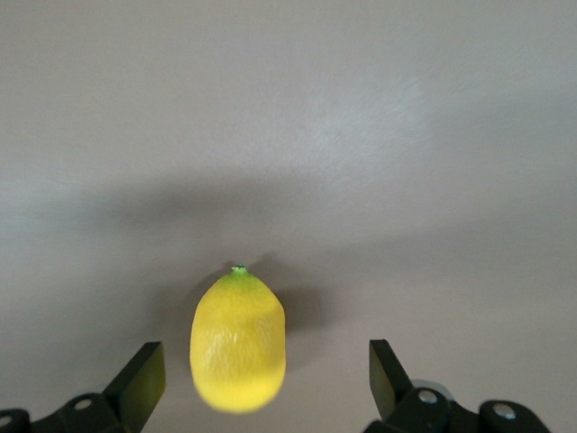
Query: hmm, the lemon... left of my hand or right?
Result: left
